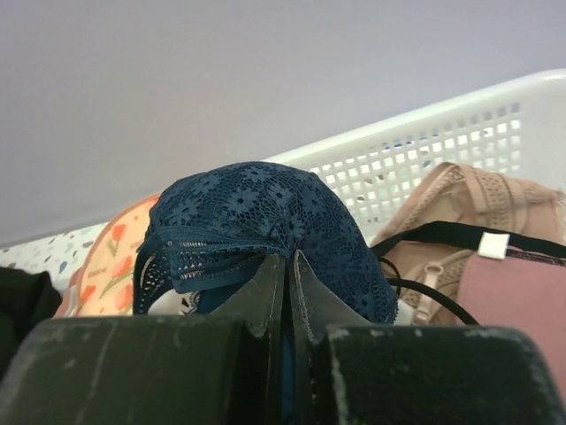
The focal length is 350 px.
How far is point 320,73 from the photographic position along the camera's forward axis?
1.235 ft

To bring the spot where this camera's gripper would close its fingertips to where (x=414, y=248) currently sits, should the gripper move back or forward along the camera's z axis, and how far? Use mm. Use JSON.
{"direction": "forward", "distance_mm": 114}

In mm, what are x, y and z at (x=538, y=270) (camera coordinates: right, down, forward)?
(161, 34, 224)

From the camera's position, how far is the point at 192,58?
36.6 centimetres

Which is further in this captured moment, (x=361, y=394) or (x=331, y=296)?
(x=331, y=296)

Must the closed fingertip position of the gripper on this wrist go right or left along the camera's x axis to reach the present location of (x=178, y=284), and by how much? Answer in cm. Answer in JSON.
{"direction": "left", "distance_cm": 4.2}

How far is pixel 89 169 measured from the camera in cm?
48.5

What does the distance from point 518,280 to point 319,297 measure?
192 mm

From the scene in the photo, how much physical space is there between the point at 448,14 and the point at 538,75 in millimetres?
118

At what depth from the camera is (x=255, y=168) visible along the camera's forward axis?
15.7 centimetres

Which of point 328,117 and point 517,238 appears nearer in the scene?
point 517,238

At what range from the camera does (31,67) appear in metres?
0.377

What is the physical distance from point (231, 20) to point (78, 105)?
0.216m

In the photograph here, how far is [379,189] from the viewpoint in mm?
315

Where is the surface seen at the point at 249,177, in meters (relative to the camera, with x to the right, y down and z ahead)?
(-0.018, -0.018, 0.153)

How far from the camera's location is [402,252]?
265 mm

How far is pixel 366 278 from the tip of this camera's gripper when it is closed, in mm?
48

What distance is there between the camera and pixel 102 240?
0.426 m

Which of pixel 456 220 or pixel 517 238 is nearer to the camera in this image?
pixel 517 238

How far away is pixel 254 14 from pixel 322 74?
92mm

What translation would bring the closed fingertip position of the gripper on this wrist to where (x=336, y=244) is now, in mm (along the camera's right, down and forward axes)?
(23, -5, 14)

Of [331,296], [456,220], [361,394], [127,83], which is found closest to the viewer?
[361,394]

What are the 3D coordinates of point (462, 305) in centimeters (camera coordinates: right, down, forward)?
(11.4, 5.8, 22.7)

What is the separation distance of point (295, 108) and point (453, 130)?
186 millimetres

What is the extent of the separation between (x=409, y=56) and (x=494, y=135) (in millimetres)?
134

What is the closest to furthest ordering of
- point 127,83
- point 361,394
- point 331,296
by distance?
point 361,394
point 331,296
point 127,83

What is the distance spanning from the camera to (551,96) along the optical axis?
0.260 metres
